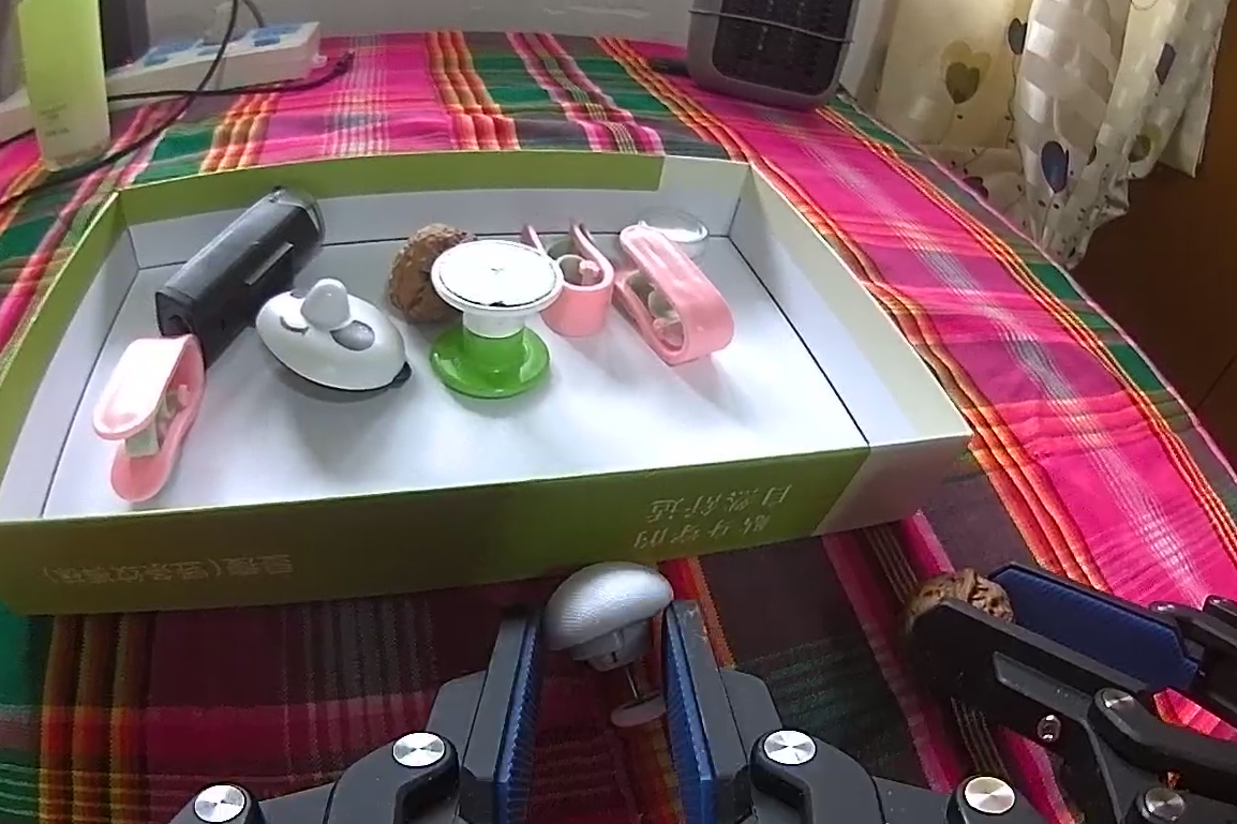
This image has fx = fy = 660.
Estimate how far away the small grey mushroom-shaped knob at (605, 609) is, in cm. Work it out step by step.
True size ≈ 2.0 cm
Endpoints: (578, 660), (630, 563)
Size in the image = √((630 − 578)² + (660 − 563)²) = 110 px
Depth = focal length × true size / size in the image = 660 × 2.0 / 110 = 12.0 cm
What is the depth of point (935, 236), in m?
0.32
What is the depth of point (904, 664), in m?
0.14
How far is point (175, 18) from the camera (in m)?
0.41
